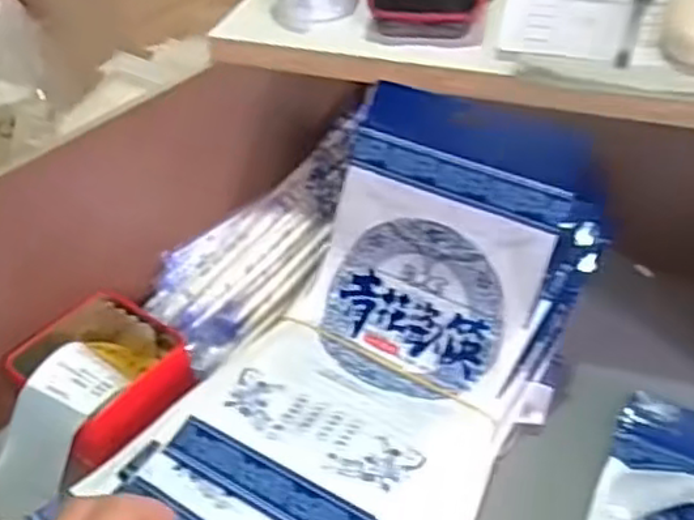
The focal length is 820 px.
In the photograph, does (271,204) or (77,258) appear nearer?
(77,258)

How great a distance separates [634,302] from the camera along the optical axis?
2.211 ft

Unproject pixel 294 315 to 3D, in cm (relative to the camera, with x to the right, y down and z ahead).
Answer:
(-3.7, 4.0, 57.7)

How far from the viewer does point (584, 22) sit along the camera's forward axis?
1.868ft

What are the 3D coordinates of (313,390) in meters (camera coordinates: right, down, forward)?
(-0.022, 0.082, 0.510)

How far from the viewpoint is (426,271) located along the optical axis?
0.548m

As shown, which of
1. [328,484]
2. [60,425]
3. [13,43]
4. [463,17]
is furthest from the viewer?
[13,43]

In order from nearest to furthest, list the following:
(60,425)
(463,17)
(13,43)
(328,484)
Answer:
(328,484) → (60,425) → (463,17) → (13,43)

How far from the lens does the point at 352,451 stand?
0.473m

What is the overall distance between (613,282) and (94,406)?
0.424m

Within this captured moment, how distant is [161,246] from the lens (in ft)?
2.020

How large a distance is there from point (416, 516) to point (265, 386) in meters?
0.126

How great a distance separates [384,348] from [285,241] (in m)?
0.133

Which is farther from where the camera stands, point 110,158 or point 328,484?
point 110,158

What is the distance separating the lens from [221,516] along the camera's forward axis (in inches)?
18.00

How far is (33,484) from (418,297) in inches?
10.93

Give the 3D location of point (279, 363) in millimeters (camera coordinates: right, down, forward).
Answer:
(-45, 68, 529)

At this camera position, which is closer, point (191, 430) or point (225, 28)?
point (191, 430)

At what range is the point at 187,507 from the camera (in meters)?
0.466

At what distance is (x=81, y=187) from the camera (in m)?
0.541

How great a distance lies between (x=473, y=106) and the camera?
0.540 meters

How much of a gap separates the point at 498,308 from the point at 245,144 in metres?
0.247

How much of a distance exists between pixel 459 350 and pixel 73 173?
0.278m
